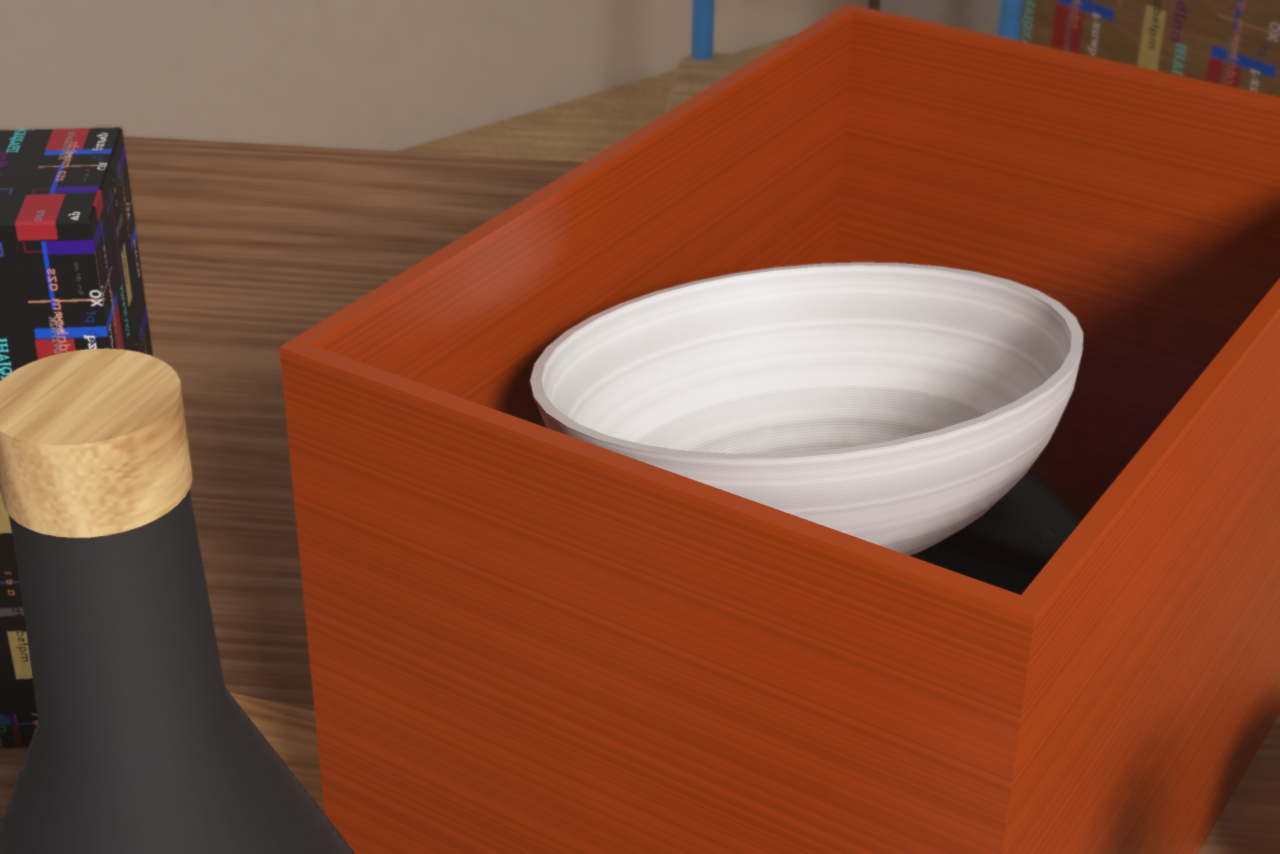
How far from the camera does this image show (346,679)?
1.767 feet

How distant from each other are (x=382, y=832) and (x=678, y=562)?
0.161 m

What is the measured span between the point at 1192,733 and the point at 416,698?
0.229 metres

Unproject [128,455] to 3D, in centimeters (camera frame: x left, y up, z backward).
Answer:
(7.9, -0.4, -30.8)

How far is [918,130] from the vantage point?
2.329 feet

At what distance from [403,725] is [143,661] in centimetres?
21.2

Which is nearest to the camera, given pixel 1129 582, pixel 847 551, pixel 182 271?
pixel 847 551

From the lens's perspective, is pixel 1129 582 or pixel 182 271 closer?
pixel 1129 582

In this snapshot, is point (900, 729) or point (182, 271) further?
point (182, 271)

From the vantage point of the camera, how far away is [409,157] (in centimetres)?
113.3

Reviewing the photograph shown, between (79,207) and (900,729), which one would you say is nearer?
(900,729)

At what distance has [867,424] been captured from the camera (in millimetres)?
594

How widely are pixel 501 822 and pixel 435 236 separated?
56.1 cm

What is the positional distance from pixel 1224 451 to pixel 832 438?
0.125 m

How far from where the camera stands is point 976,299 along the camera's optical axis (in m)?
0.581

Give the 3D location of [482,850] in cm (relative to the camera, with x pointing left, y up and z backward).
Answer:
(4.2, -11.4, -53.9)

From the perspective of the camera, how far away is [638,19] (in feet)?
11.913

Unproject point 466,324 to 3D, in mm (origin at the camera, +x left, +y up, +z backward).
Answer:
(48, 28, -552)

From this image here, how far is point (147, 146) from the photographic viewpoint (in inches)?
45.00

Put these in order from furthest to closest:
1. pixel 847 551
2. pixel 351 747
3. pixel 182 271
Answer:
pixel 182 271 → pixel 351 747 → pixel 847 551

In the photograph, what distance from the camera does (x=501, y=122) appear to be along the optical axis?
3519 millimetres

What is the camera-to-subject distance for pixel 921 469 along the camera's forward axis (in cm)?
47.9

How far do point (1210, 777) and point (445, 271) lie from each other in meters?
0.296
